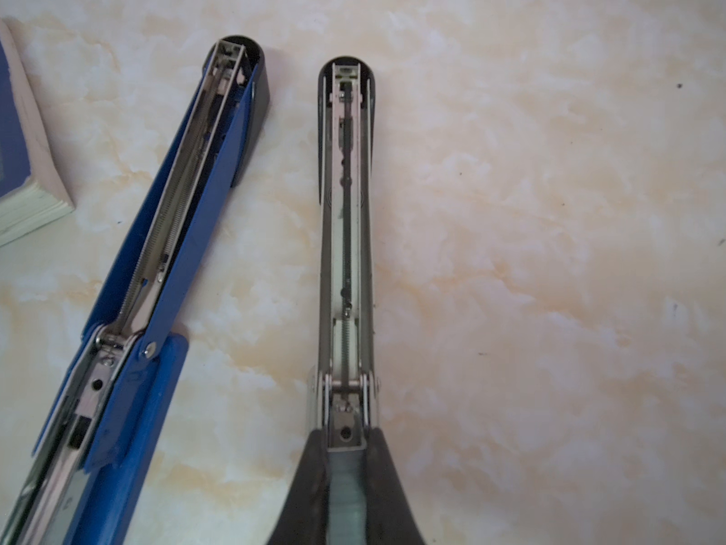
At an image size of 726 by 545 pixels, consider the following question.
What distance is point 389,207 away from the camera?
0.530ft

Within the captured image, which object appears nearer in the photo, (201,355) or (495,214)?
(201,355)

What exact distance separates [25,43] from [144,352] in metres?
0.201

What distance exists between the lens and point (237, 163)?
5.85 inches

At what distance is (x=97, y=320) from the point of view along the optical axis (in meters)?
0.112

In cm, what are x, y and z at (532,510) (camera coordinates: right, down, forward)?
(7.1, 9.4, 13.4)

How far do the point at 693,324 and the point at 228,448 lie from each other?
22.7 cm

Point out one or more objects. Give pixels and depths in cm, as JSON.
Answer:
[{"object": "open grey stapler", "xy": [346, 212], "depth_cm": 13.2}]

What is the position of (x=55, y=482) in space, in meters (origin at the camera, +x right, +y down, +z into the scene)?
(-0.107, 0.068, 0.098)

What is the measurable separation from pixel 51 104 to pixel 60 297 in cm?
10.6

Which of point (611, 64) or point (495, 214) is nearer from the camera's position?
point (495, 214)

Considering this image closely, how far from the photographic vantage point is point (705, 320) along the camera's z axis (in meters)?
0.161

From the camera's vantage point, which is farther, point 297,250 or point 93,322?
point 297,250

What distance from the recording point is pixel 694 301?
0.163 meters

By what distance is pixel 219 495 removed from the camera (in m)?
0.124

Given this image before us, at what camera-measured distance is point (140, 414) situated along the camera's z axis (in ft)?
0.393

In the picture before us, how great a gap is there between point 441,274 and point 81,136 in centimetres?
20.5

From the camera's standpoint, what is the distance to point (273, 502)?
0.125 metres
